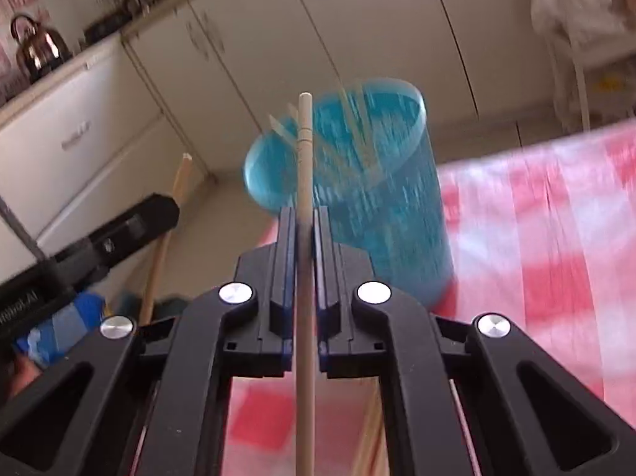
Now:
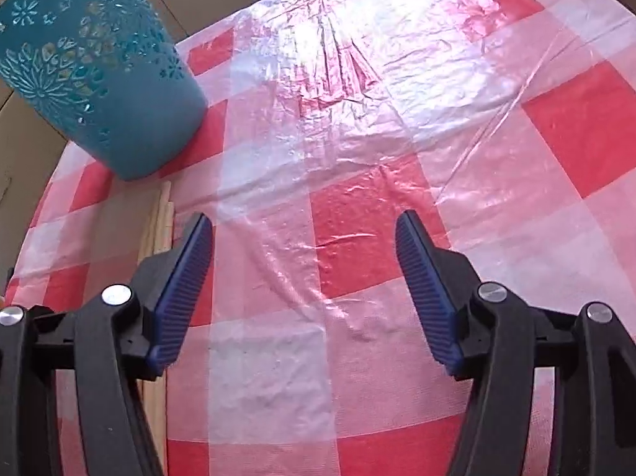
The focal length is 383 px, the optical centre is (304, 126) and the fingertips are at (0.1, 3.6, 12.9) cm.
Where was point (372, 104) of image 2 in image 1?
[581, 330]
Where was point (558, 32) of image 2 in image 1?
out of view
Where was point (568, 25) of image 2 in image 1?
out of view
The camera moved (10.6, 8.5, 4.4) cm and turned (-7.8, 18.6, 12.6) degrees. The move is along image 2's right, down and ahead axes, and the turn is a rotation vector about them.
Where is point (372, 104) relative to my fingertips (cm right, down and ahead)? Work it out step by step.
Same point in image 1: (581, 330)
Lens distortion: too large to triangulate
Depth ~ 20.4 cm
Right of the camera = (x - centre x) * depth / focal length = (372 - 304) * 20.4 / 383 = 3.6 cm
Down from the camera = (y - centre y) * depth / focal length = (104 - 126) * 20.4 / 383 = -1.2 cm
From the fingertips = (right, down, depth) - fingertips = (3.6, -1.2, 20.4) - (0.1, 3.6, 12.9) = (3.5, -4.8, 7.5) cm
Would the fingertips close on that exact spot? no
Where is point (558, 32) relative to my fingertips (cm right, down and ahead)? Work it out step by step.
Same point in image 1: out of view, so can't triangulate
Depth ~ 17.0 cm
Right of the camera ~ 13.8 cm
Down from the camera ~ -5.1 cm
From the fingertips = (right, down, depth) - fingertips = (13.8, -5.1, 17.0) - (0.1, 3.6, 12.9) = (13.7, -8.7, 4.1) cm
Would the fingertips close on that exact spot? no
